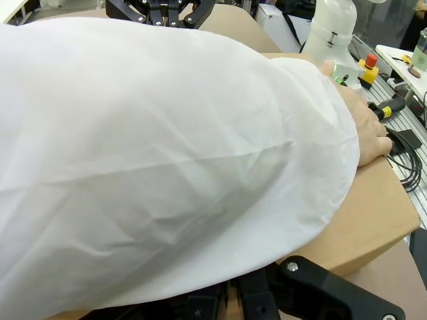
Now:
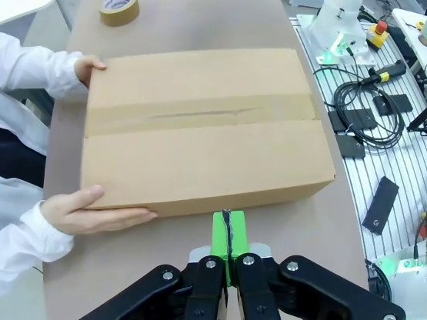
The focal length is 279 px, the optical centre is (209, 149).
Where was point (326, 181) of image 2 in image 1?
[410, 227]
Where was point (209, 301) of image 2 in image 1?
on the gripper
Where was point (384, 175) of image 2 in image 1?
[415, 224]
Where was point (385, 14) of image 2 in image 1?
hidden
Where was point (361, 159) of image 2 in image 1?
hidden
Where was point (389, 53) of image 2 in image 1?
[381, 90]
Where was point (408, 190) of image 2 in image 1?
out of view
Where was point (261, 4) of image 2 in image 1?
[239, 29]
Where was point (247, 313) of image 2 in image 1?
on the gripper
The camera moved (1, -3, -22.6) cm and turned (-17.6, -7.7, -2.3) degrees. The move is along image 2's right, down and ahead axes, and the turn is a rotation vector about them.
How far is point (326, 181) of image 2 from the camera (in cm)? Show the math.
In image 1: (410, 227)
Lens distortion: too large to triangulate
Depth ≈ 39.6 cm
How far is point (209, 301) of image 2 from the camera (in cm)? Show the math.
In image 1: it moves with the camera, so can't triangulate
Depth ≈ 8.5 cm
